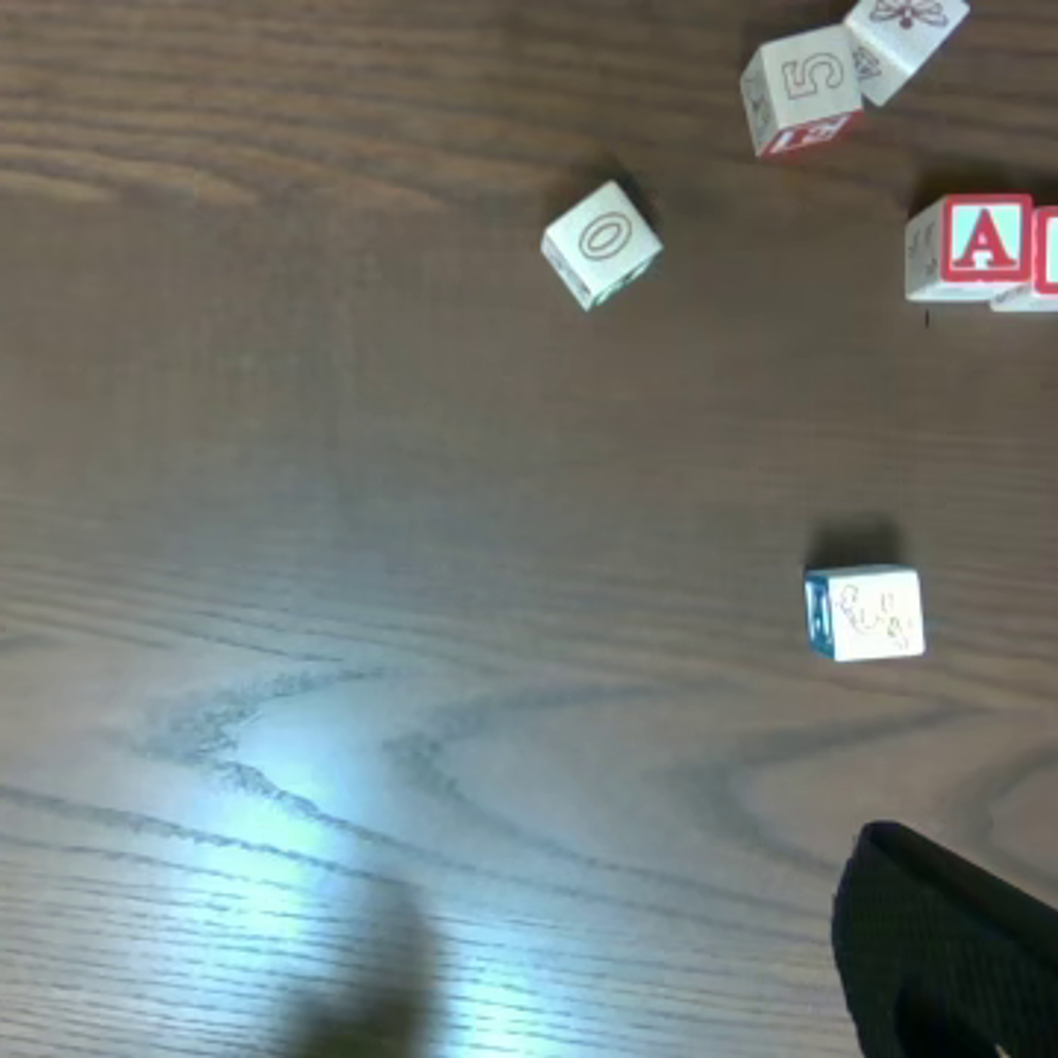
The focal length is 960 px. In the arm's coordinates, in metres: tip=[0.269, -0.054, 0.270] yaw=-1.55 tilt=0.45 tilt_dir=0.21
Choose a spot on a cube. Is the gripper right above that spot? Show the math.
Cube: pixel (974, 233)
Where the gripper would land: (448, 607)
Gap right in the picture ≈ 0.179 m
Gap up in the picture ≈ 0.133 m
Picture right, in the arm's axes = (cos(yaw), sin(yaw)) = (cos(-1.55), sin(-1.55)) = (0.021, -1.000)
Picture up, in the arm's axes = (-sin(yaw), cos(yaw)) = (1.000, 0.021)
Move = gap right · picture right + gap up · picture up = 0.179 · (0.021, -1.000) + 0.133 · (1.000, 0.021) = (0.137, -0.176) m
New position = tip + move = (0.269, -0.054) + (0.137, -0.176) = (0.406, -0.230) m
Length of the move = √(0.137² + (-0.176)²) = 0.223 m
Lined up (within 0.02 m)? 0.223 ≥ 0.02, so no
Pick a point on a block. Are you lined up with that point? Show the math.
Block: pixel (601, 245)
Where the gripper would land: (448, 607)
Gap right in the picture ≈ 0.053 m
Gap up in the picture ≈ 0.131 m
Picture right, in the arm's axes = (cos(yaw), sin(yaw)) = (cos(-1.55), sin(-1.55)) = (0.021, -1.000)
Picture up, in the arm's axes = (-sin(yaw), cos(yaw)) = (1.000, 0.021)
Move = gap right · picture right + gap up · picture up = 0.053 · (0.021, -1.000) + 0.131 · (1.000, 0.021) = (0.132, -0.050) m
New position = tip + move = (0.269, -0.054) + (0.132, -0.050) = (0.401, -0.104) m
Length of the move = √(0.132² + (-0.050)²) = 0.141 m
Lined up (within 0.02 m)? 0.141 ≥ 0.02, so no
